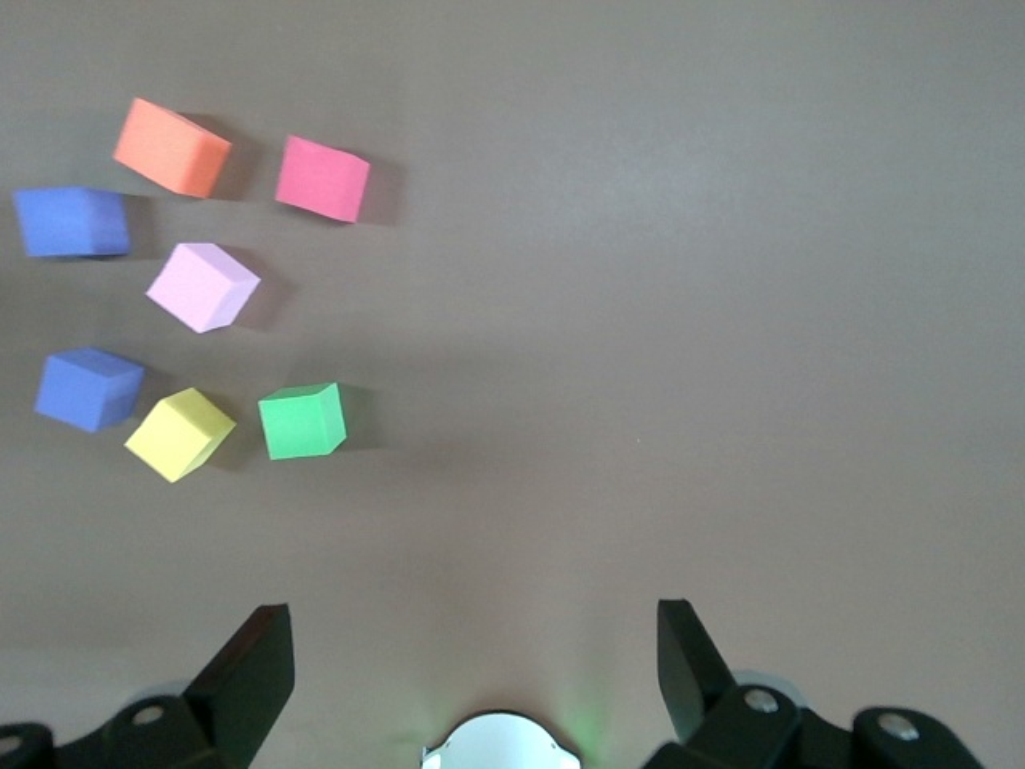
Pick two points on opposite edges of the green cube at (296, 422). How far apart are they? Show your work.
Real span ≈ 7.5 cm
Endpoints: (263, 427), (341, 416)
Span in pixels = √((341 - 263)² + (427 - 416)²) = 79 px
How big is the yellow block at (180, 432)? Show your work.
Real span ≈ 8.3 cm
Endpoints: (151, 467), (207, 401)
Span in pixels = √((207 - 151)² + (467 - 401)²) = 87 px
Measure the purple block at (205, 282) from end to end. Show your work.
Real span ≈ 7.8 cm
Endpoints: (179, 318), (227, 253)
Span in pixels = √((227 - 179)² + (318 - 253)²) = 81 px
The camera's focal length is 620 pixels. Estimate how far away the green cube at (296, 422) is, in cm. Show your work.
Distance from the camera = focal length · real span / span in pixels = 620 · 7.5 / 79 = 58.9 cm
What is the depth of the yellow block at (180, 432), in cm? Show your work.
Distance from the camera = focal length · real span / span in pixels = 620 · 8.3 / 87 = 59.1 cm
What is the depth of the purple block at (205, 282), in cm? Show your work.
Distance from the camera = focal length · real span / span in pixels = 620 · 7.8 / 81 = 59.7 cm
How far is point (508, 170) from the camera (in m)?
0.603
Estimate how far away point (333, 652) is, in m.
0.722
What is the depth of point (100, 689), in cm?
74.0
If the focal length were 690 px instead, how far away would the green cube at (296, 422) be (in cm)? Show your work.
Distance from the camera = focal length · real span / span in pixels = 690 · 7.5 / 79 = 65.5 cm
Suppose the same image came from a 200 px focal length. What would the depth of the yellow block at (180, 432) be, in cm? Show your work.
Distance from the camera = focal length · real span / span in pixels = 200 · 8.3 / 87 = 19.1 cm
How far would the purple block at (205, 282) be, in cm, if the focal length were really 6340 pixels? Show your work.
Distance from the camera = focal length · real span / span in pixels = 6340 · 7.8 / 81 = 610.5 cm
